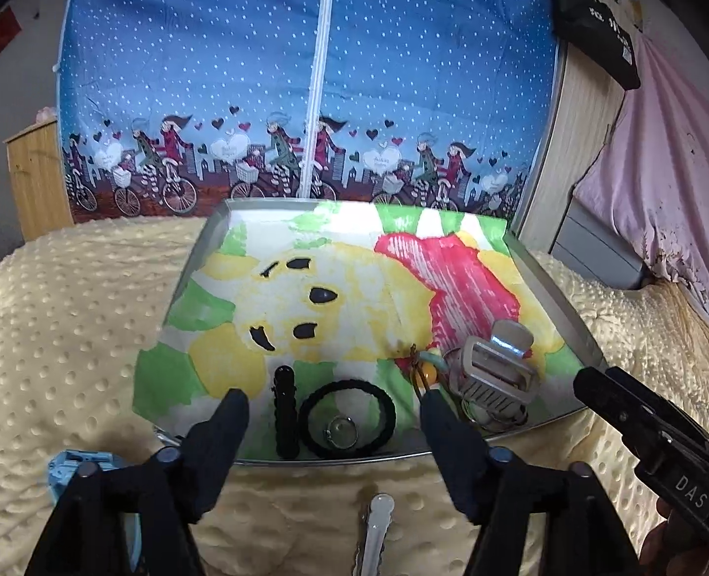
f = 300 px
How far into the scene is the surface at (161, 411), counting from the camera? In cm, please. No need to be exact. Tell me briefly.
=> The distance between the lens and the surface at (161, 411) is 12 cm.
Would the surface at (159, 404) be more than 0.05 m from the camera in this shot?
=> yes
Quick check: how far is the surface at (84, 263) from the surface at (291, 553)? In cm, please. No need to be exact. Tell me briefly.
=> The straight-line distance between the surface at (84, 263) and the surface at (291, 553) is 32 cm.
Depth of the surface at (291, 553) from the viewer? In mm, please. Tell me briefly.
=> The camera is separated from the surface at (291, 553) by 99 mm.
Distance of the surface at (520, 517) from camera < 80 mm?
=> yes
